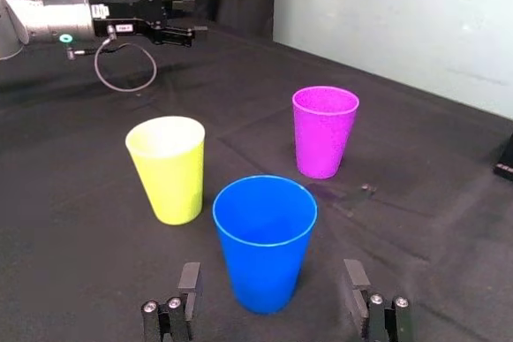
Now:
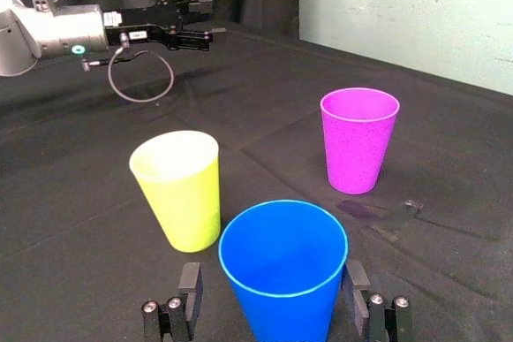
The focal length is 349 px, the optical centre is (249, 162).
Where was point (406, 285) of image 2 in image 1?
[358, 250]
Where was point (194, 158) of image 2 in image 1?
[181, 141]
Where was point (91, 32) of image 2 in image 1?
[79, 22]
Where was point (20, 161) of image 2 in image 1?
[4, 143]
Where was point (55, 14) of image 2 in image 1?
[45, 3]
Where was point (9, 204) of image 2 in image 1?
out of view
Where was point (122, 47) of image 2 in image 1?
[109, 38]
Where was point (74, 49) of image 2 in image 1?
[62, 38]
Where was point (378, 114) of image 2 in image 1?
[341, 108]
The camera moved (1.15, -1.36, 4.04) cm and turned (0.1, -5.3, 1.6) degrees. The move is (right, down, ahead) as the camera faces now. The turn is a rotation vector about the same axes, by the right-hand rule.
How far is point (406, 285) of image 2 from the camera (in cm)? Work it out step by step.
Match in image 1: (358, 250)
Lens distortion: small
Corrected for the turn = (358, 250) rotated by (-0.1, 5.3, -1.6) degrees = (397, 250)
Shift in y = 250 - 285 = -35 px
Pixels from centre = 250 - 162 = 88 px
Depth = (focal length * move down - pixels from centre * move ahead) / shift = (349 * (-1.36) - 88 * 4.04) / (-35) = (-474.64 - 355.52) / (-35) = -830.16 / (-35) = 23.7 cm
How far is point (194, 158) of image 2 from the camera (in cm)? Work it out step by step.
Match in image 1: (181, 141)
Lens distortion: small
Corrected for the turn = (181, 141) rotated by (-0.1, 5.3, -1.6) degrees = (213, 143)
Shift in x = 213 - 194 = 19 px
Pixels from centre = 213 - 249 = -36 px
Depth = (focal length * move right - pixels from centre * move ahead) / shift = (349 * 1.15 - (-36) * 4.04) / 19 = (401.35 - (-145.44)) / 19 = 546.79 / 19 = 28.8 cm
